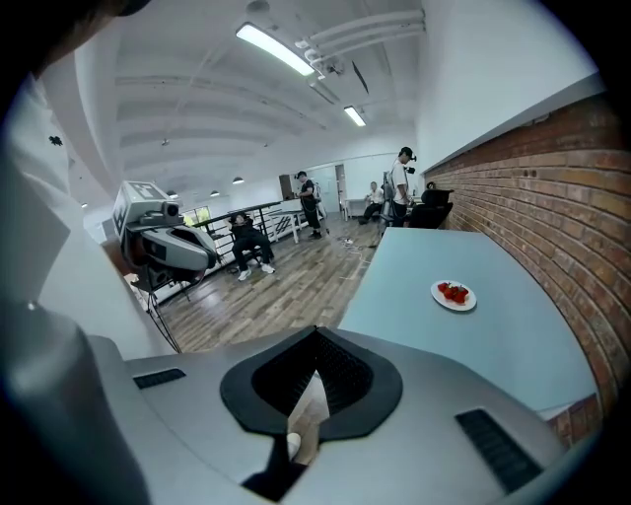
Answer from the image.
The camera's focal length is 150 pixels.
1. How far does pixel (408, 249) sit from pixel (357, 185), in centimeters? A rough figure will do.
436 cm
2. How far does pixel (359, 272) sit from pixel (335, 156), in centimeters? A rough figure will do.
401 cm
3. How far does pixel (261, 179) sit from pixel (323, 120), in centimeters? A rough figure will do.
297 cm
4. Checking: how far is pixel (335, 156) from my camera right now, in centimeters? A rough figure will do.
420 cm
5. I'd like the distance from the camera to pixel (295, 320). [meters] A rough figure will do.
1.32 m
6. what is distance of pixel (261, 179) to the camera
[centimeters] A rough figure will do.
504 cm
